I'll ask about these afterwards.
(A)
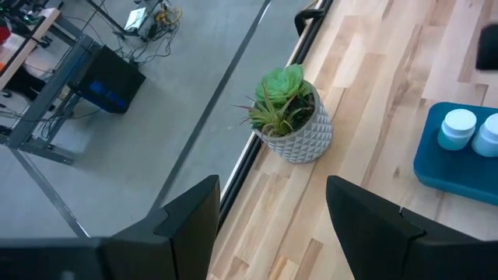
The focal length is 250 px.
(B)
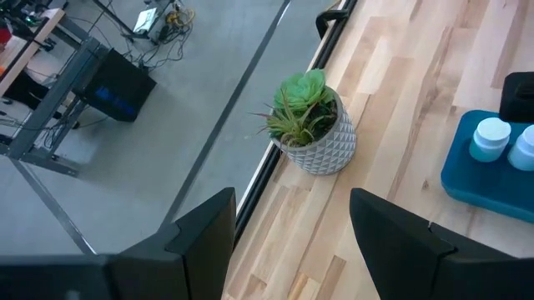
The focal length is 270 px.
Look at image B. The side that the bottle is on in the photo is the right.
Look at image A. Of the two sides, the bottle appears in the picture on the right.
